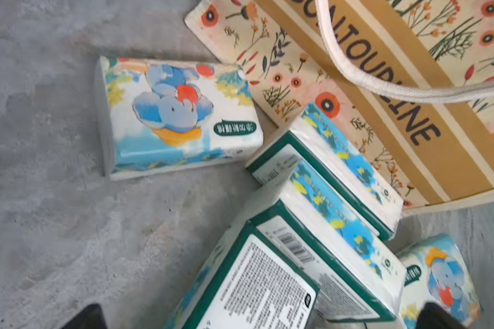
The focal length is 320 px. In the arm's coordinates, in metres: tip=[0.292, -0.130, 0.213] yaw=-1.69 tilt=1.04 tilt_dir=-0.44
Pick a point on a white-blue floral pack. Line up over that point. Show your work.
White-blue floral pack: pixel (177, 109)
Going straight down, the gripper lands at: (136, 311)
Offset right in the picture ~ -0.001 m
Offset up in the picture ~ 0.147 m
Picture right, in the arm's axes = (cos(yaw), sin(yaw)) = (cos(-1.69), sin(-1.69)) = (-0.119, -0.993)
Picture up, in the arm's axes = (-sin(yaw), cos(yaw)) = (0.993, -0.119)
Move = offset right * picture right + offset up * picture up = -0.001 * (-0.119, -0.993) + 0.147 * (0.993, -0.119) = (0.146, -0.016) m
Goal = tip + move = (0.292, -0.130) + (0.146, -0.016) = (0.438, -0.146) m
Distance to move = sqrt(0.146**2 + (-0.016)**2) = 0.147 m
Lined up before moving (within 0.02 m)? 0.147 >= 0.02, so no
